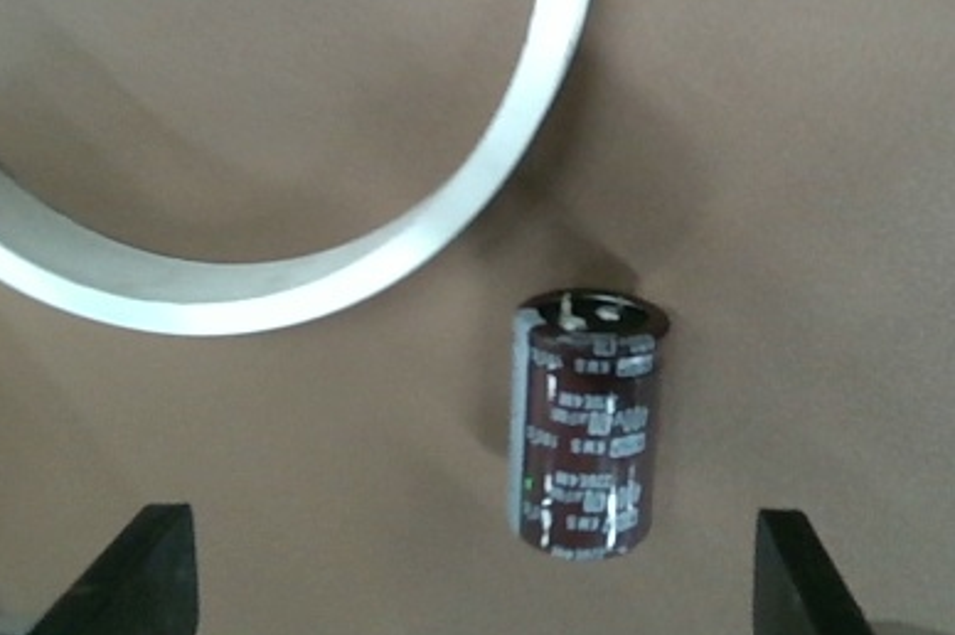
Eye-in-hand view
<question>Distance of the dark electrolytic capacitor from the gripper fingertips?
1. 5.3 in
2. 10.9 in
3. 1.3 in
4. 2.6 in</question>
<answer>3</answer>
